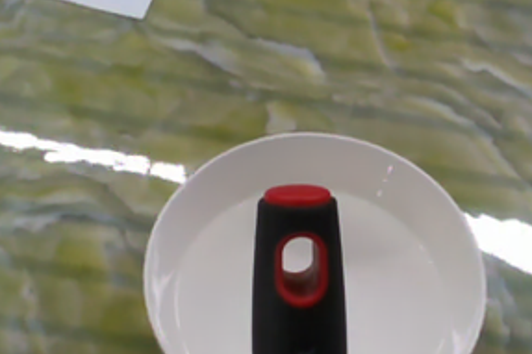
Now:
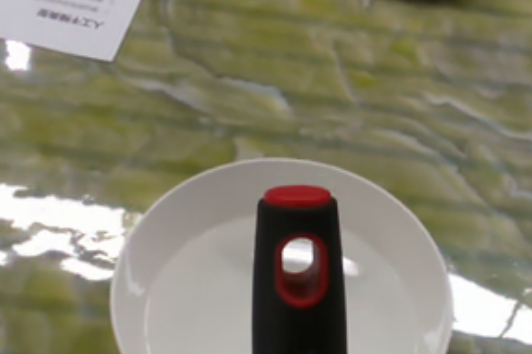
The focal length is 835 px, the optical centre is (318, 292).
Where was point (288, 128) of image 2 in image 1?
[320, 94]
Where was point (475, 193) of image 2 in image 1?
[510, 166]
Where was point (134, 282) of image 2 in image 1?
[164, 257]
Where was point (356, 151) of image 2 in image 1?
[390, 119]
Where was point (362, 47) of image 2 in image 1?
[398, 8]
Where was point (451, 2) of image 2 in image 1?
out of view
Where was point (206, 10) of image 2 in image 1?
out of view
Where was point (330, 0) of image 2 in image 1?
out of view
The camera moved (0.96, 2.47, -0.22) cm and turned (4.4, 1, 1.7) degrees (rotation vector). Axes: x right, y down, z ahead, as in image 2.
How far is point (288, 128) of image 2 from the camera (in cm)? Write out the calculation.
Match in image 1: (320, 94)
Lens distortion: small
With the camera's turn undone = (320, 94) rotated by (-4.4, -1, -1.7) degrees = (301, 161)
Parallax in y = 161 − 128 = 33 px
Pixels from centre = 161 − 292 = -131 px
Depth = (focal length × move down − pixels from centre × move ahead) ÷ parallax = (835 × 2.47 − (-131) × (-0.22)) ÷ 33 = (2062.45 − 28.82) ÷ 33 = 2033.63 ÷ 33 = 61.6 cm
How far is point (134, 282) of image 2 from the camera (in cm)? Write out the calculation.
Match in image 1: (164, 257)
Lens distortion: small
With the camera's turn undone = (164, 257) rotated by (-4.4, -1, -1.7) degrees = (149, 326)
Parallax in y = 326 − 282 = 44 px
Pixels from centre = 326 − 292 = 34 px
Depth = (focal length × move down − pixels from centre × move ahead) ÷ parallax = (835 × 2.47 − 34 × (-0.22)) ÷ 44 = (2062.45 − (-7.48)) ÷ 44 = 2069.93 ÷ 44 = 47.0 cm
